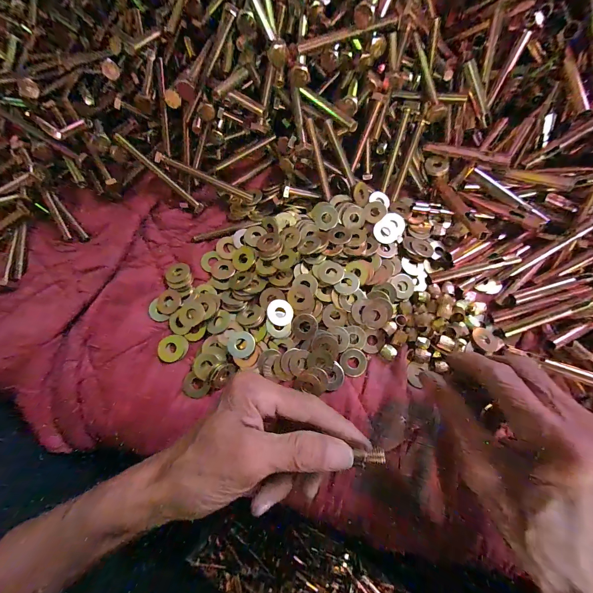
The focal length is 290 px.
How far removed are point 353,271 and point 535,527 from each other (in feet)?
0.674

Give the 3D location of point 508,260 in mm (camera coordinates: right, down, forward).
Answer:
(202, -34, 275)

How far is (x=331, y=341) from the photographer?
268 millimetres

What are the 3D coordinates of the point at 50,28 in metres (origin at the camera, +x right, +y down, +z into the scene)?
(-0.326, -0.355, 0.383)

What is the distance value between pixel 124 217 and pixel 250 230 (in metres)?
0.137

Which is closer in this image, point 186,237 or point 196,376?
point 196,376

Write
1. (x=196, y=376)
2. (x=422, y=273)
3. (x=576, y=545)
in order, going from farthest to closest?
(x=422, y=273)
(x=196, y=376)
(x=576, y=545)

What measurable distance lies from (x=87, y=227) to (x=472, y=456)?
395 millimetres

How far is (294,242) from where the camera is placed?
11.54 inches

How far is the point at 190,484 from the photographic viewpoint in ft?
0.542

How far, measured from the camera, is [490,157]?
0.299 m

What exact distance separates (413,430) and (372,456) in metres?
0.081

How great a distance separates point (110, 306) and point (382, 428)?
0.894 feet

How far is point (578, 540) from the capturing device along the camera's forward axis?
0.145 meters

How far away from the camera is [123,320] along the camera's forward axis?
0.274 metres

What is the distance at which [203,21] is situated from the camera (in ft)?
0.972

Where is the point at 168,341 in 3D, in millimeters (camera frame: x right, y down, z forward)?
(-121, 43, 272)

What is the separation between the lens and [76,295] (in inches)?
10.70

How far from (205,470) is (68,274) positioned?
0.248m

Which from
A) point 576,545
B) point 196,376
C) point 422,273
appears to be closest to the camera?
point 576,545

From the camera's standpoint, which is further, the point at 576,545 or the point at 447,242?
the point at 447,242

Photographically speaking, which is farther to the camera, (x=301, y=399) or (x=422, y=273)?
(x=422, y=273)

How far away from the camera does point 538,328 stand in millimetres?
275
